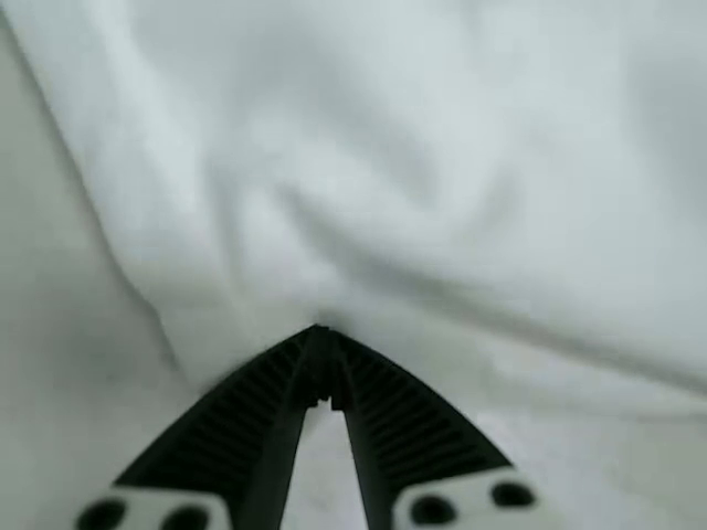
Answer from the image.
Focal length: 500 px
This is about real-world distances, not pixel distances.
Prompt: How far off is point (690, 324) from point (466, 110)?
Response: 71 millimetres

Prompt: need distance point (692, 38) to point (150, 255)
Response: 119 millimetres

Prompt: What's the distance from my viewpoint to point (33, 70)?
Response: 102 millimetres

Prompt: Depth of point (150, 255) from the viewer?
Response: 112 millimetres

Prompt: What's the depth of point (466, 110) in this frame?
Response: 105 millimetres

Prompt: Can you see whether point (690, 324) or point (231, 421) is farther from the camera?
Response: point (690, 324)

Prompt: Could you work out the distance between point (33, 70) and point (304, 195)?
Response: 60 millimetres

